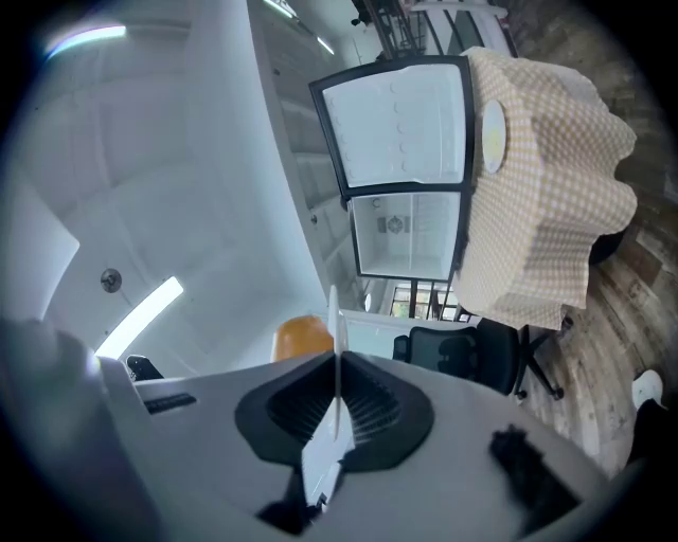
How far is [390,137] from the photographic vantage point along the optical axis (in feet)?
1.252

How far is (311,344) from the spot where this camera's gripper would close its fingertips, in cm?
3.1

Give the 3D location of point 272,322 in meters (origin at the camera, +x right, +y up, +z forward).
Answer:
(-1.066, -0.778, 2.312)

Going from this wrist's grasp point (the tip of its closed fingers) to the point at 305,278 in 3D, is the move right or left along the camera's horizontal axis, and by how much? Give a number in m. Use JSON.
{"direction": "left", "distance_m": 0.508}

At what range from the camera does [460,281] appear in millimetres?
631

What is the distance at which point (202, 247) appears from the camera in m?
1.943

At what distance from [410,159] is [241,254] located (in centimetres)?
288.9

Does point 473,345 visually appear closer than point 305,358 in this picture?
No

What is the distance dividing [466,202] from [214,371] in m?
3.141

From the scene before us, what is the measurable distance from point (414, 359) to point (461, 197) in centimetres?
122.6

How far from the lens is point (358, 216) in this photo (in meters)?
0.681

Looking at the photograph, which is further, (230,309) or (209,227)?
(230,309)

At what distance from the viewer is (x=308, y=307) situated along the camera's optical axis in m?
2.403

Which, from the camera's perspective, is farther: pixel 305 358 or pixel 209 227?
pixel 209 227

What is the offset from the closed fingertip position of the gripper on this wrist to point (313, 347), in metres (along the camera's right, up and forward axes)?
(-0.017, -0.012, 0.022)

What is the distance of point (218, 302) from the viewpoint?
86.11 inches

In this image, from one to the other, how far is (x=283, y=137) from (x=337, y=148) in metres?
1.437

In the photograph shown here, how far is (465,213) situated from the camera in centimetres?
48.3

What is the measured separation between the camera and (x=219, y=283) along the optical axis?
220.3cm

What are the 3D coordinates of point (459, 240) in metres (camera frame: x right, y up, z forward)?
(0.472, 0.127, 0.550)

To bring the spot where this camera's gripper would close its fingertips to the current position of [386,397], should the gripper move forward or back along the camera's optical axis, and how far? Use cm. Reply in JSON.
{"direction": "back", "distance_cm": 4.4}

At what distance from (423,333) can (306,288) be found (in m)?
1.706

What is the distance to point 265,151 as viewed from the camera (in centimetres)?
134.3

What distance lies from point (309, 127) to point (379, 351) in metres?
5.390

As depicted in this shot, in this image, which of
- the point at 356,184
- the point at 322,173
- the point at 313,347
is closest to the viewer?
the point at 313,347

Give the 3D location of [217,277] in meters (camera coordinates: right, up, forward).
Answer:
(-1.970, -0.088, 2.174)

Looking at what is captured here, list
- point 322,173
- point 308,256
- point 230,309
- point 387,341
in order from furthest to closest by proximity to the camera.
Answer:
point 322,173 > point 230,309 > point 308,256 > point 387,341
